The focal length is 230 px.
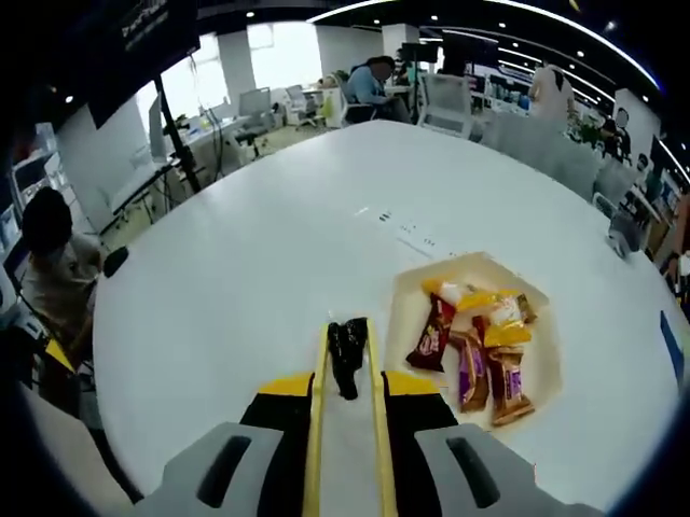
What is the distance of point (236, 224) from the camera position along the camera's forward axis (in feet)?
1.24

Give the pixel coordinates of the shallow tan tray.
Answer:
[546,355]

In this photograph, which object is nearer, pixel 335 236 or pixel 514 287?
pixel 514 287

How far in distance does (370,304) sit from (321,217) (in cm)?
18.3

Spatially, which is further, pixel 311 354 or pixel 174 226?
pixel 174 226

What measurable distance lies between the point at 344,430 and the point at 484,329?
163 mm

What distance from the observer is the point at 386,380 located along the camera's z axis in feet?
0.28

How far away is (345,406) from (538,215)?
0.49 meters

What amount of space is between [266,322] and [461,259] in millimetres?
236

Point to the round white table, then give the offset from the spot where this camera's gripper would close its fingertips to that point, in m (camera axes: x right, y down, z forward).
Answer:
(248, 248), offset (-0.168, -0.084, 0.204)

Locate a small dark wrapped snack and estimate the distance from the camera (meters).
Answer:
(345, 355), 0.129 meters

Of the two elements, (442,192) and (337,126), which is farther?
(337,126)

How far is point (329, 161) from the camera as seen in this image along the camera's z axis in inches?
20.85

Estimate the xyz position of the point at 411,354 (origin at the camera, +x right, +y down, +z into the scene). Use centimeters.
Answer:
(5.6, 8.0, 19.1)

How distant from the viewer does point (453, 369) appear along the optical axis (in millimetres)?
186

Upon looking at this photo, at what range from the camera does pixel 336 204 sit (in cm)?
39.0

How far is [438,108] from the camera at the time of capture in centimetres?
144.2

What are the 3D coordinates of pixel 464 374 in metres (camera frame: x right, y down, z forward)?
(0.103, 0.097, 0.170)

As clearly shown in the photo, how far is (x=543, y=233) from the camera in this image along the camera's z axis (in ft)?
1.02

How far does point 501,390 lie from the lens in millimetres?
148
